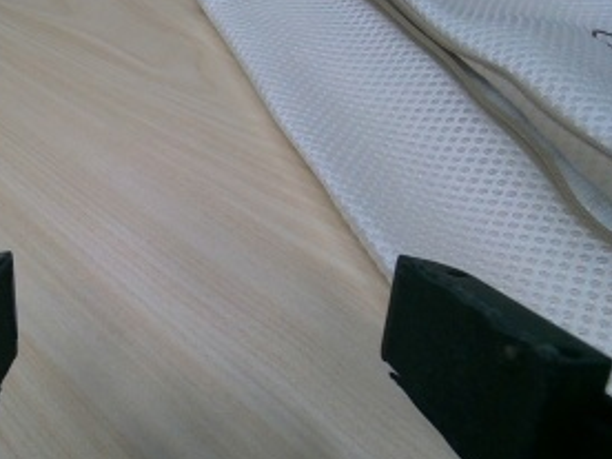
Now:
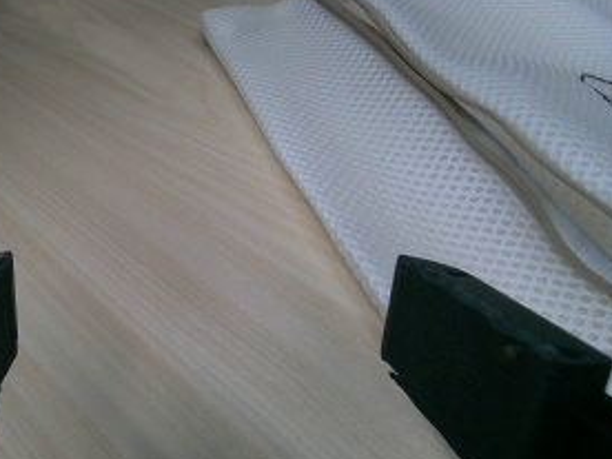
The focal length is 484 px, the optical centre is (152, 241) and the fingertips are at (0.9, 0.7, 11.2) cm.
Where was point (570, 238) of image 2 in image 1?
[585, 198]
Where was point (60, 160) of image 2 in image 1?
[51, 133]
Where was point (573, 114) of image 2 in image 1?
[587, 68]
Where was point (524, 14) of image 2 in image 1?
out of view
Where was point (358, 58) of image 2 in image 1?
[358, 20]
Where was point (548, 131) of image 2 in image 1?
[562, 86]
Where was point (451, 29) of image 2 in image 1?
out of view
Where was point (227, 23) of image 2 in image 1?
out of view
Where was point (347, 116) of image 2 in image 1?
[348, 80]
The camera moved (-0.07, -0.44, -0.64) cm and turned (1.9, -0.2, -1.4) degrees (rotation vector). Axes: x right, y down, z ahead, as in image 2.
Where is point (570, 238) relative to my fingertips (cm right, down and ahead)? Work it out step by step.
Match in image 1: (585, 198)
Lens distortion: small, but there's too little parallax to triangulate reliably
Estimated depth ≈ 15.1 cm
Right of the camera ≈ 13.2 cm
Down from the camera ≈ -0.1 cm
From the fingertips = (right, down, depth) - fingertips = (13.2, -0.1, 15.1) - (0.9, 0.7, 11.2) = (12.3, -0.8, 3.9) cm
Would closing now pinch that exact spot? no
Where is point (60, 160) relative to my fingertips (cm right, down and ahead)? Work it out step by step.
Match in image 1: (51, 133)
Lens distortion: small
Without the rotation = (51, 133) rotated by (-1.9, 0.2, 1.4) degrees = (56, 147)
Parallax in y = 147 - 160 = -13 px
Pixels from centre = 147 - 241 = -94 px
Depth = (focal length * move down - pixels from centre * move ahead) / parallax = (484 * (-0.44) - (-94) * (-0.64)) / (-13) = (-212.96 - 60.16) / (-13) = -273.12 / (-13) = 21.0 cm
Right of the camera = (x - centre x) * depth / focal length = (60 - 152) * 21.0 / 484 = -4.0 cm
Down from the camera = (y - centre y) * depth / focal length = (160 - 241) * 21.0 / 484 = -3.5 cm
From the fingertips = (right, down, depth) - fingertips = (-4.0, -3.5, 21.0) - (0.9, 0.7, 11.2) = (-4.9, -4.2, 9.8) cm
Would closing now pinch that exact spot? no
